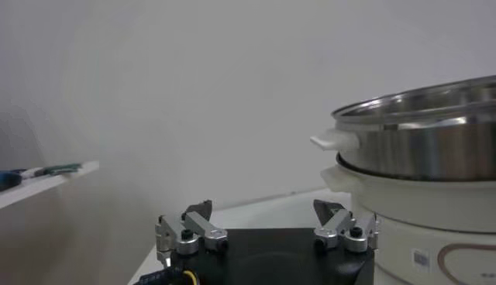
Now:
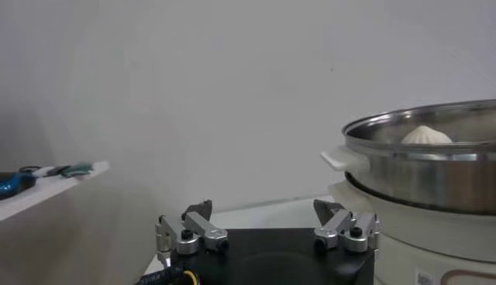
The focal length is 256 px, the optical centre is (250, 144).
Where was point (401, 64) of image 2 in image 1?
[391, 53]
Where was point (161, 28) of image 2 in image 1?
[150, 25]
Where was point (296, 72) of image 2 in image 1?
[286, 64]
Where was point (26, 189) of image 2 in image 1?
[11, 187]
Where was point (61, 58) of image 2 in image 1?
[50, 59]
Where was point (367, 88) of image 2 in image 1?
[359, 78]
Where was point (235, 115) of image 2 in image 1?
[227, 111]
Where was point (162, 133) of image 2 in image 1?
[154, 131]
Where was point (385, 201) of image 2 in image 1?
[377, 178]
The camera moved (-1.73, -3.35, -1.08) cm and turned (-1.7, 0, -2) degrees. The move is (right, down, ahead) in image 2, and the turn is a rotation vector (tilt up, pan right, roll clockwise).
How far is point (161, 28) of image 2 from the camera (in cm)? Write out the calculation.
Match in image 1: (150, 25)
Lens distortion: small
Corrected for the turn = (150, 25) rotated by (1.7, 0, 2) degrees = (153, 12)
Shift in y = 12 - 28 = -16 px
Pixels from centre = 12 - 144 = -132 px
Depth = (focal length × move down - pixels from centre × move ahead) / shift = (256 × (-3.35) - (-132) × (-1.08)) / (-16) = (-857.6 - 142.56) / (-16) = -1000.16 / (-16) = 62.5 cm
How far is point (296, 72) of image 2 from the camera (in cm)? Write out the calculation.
Match in image 1: (286, 64)
Lens distortion: small
Corrected for the turn = (286, 64) rotated by (1.7, 0, 2) degrees = (289, 57)
Shift in y = 57 - 72 = -15 px
Pixels from centre = 57 - 144 = -87 px
Depth = (focal length × move down - pixels from centre × move ahead) / shift = (256 × (-3.35) - (-87) × (-1.08)) / (-15) = (-857.6 - 93.96) / (-15) = -951.56 / (-15) = 63.4 cm
